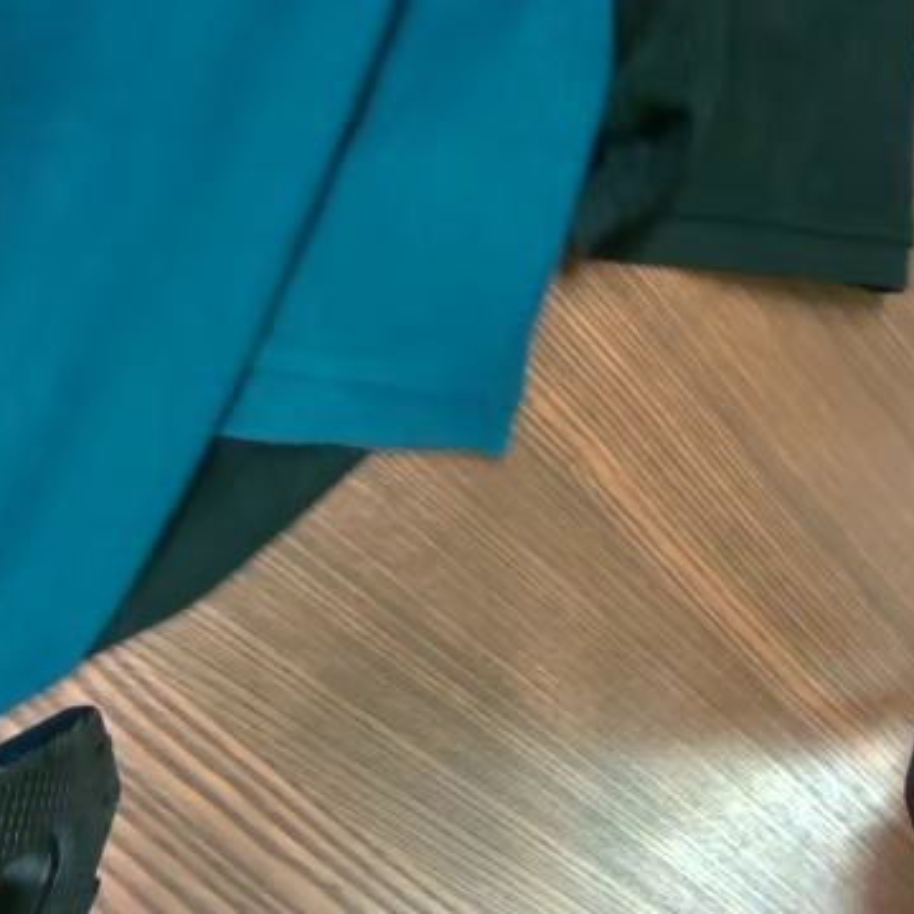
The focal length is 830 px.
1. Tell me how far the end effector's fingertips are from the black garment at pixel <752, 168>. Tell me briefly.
21 centimeters away.
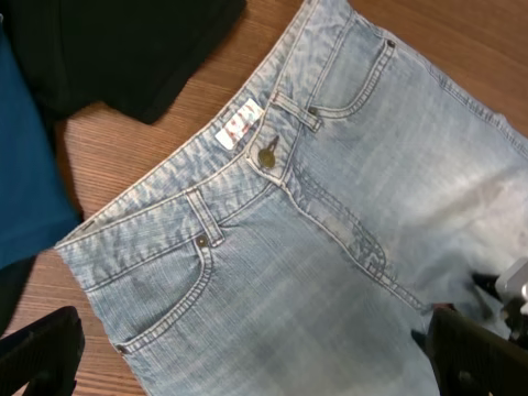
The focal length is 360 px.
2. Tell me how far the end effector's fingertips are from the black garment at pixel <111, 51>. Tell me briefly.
27 centimeters away.
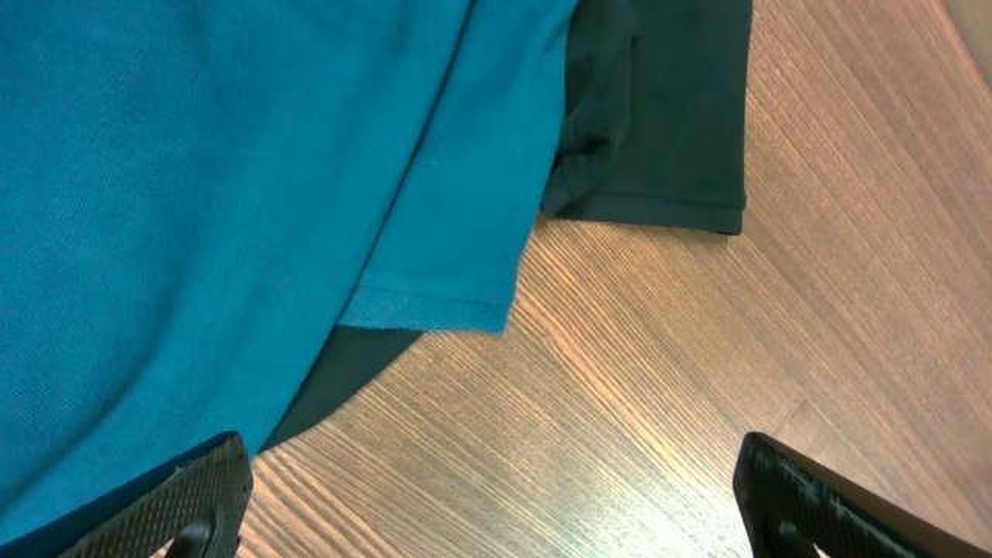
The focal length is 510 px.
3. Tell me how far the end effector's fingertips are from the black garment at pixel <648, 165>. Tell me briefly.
21 centimeters away.
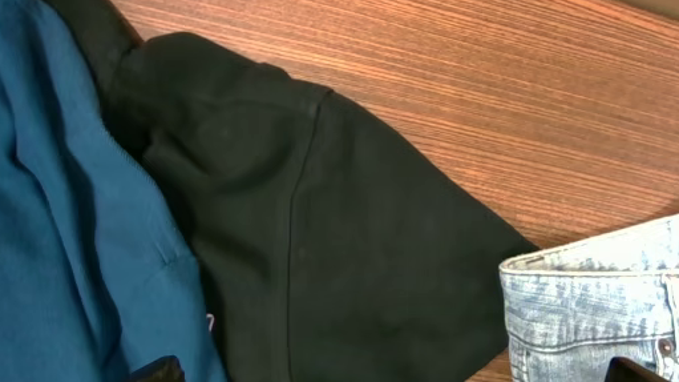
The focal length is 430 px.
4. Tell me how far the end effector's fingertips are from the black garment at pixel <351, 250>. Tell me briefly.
15 centimeters away.
